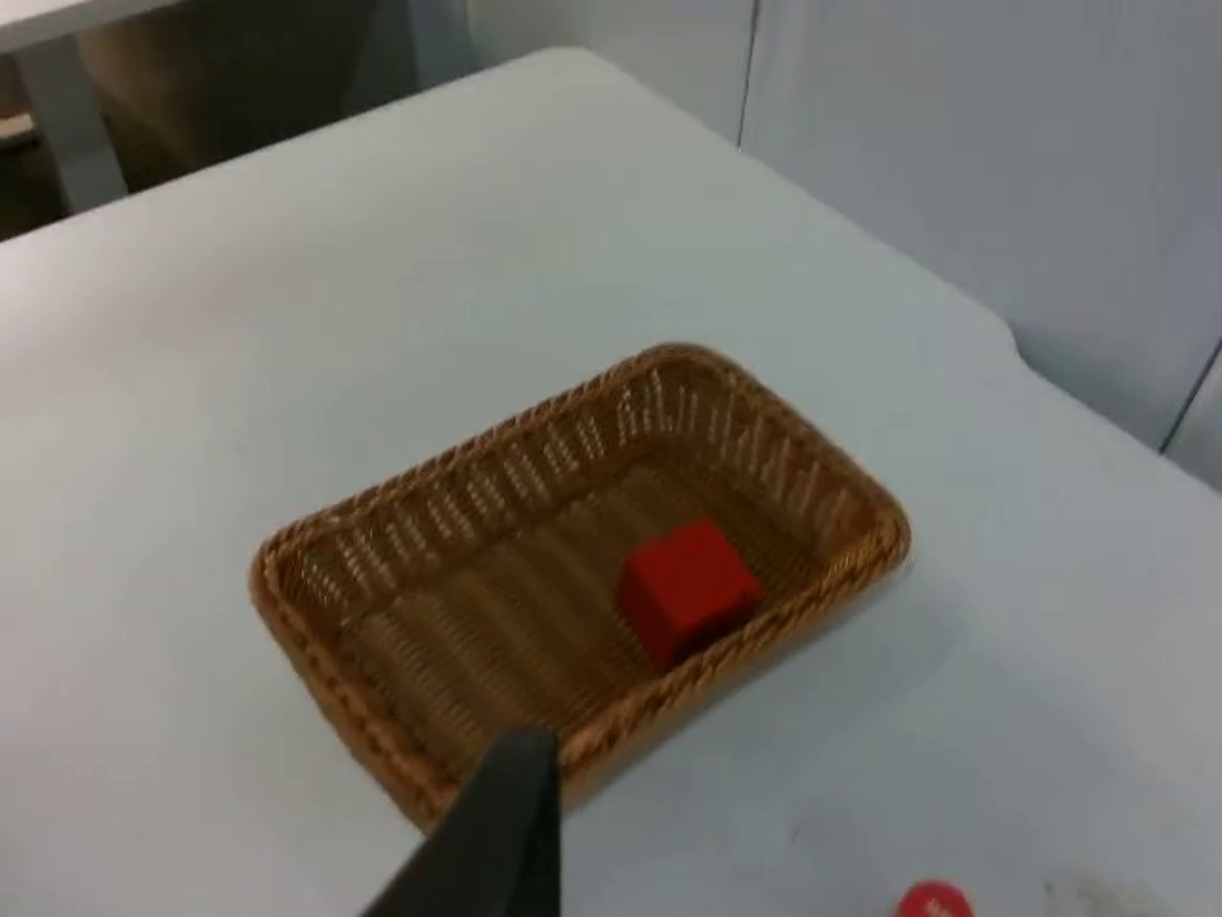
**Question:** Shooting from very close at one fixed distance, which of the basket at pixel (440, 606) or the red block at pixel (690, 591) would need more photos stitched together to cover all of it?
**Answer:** The basket.

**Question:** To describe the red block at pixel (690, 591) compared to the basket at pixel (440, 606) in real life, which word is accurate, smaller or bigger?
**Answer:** Smaller.

